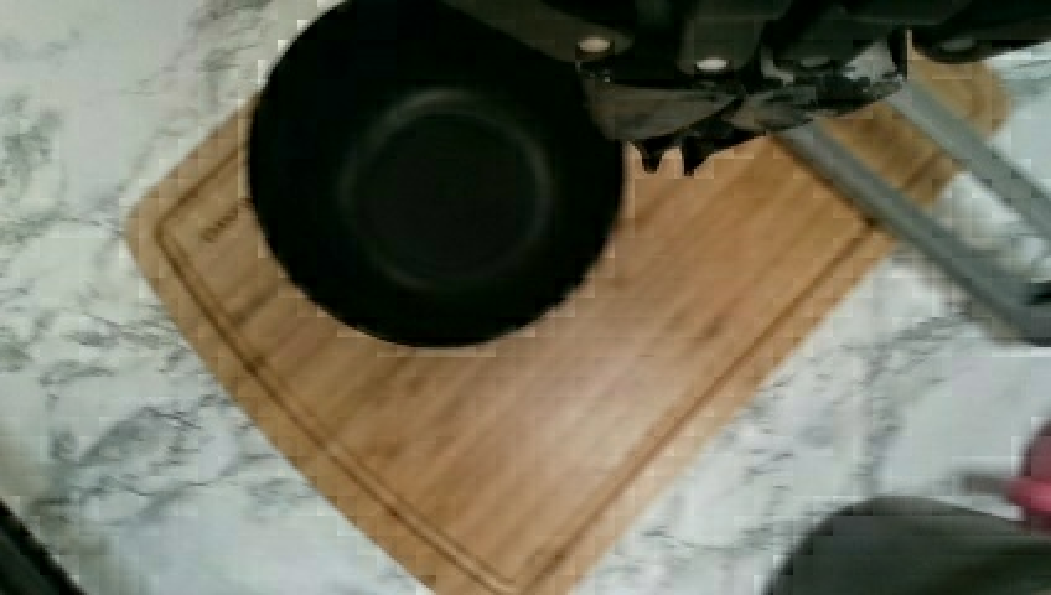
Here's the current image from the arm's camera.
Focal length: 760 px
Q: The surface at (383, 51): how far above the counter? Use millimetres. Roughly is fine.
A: 53
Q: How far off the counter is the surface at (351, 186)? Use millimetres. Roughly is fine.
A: 30
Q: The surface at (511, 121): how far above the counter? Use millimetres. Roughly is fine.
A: 26
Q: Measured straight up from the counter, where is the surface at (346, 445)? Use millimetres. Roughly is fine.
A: 19
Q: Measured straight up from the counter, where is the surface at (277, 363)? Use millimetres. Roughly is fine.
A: 19
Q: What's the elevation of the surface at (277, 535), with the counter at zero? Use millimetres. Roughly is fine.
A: 0
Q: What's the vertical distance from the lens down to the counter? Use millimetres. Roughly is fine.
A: 414
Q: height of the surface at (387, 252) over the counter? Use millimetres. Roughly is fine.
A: 23
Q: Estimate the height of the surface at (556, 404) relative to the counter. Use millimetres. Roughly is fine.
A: 20
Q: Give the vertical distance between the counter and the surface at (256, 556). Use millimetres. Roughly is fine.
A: 0
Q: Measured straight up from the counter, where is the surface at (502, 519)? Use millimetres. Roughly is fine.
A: 19
